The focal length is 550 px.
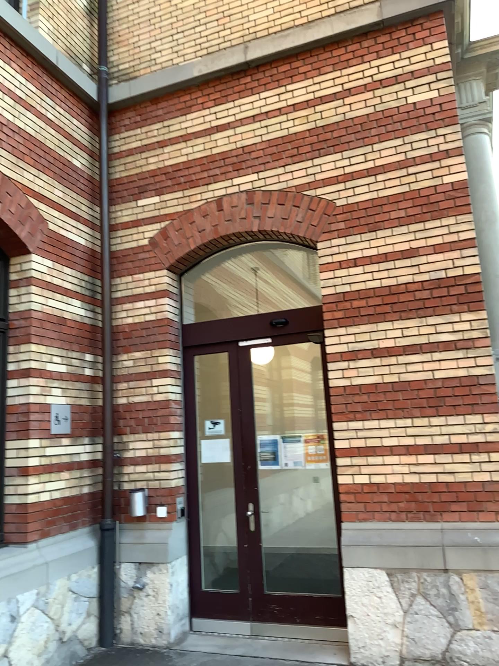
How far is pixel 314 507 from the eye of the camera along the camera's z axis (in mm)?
4871

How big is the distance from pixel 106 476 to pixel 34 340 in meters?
1.34

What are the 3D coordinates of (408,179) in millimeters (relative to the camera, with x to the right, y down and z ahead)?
(1334, -1222, 4613)

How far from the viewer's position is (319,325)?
4.75m

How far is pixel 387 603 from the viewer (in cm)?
405

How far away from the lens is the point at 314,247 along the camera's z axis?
4867 mm

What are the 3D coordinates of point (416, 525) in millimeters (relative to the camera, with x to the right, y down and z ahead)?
(1254, 1494, 4133)

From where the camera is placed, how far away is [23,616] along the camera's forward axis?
388cm

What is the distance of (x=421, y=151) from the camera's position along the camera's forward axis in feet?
15.1

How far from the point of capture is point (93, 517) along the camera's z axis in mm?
4711

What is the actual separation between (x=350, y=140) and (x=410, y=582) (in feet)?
12.0

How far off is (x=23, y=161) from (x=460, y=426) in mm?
4151

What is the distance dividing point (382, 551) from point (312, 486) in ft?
2.97

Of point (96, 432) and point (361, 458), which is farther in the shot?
point (96, 432)

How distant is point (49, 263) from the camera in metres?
4.86

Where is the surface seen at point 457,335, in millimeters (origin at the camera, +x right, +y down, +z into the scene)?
(1626, 76, 4293)

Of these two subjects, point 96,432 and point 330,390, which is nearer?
point 330,390

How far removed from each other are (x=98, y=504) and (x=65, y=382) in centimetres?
110

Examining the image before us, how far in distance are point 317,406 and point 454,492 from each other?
1.35 meters

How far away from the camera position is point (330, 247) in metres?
4.78
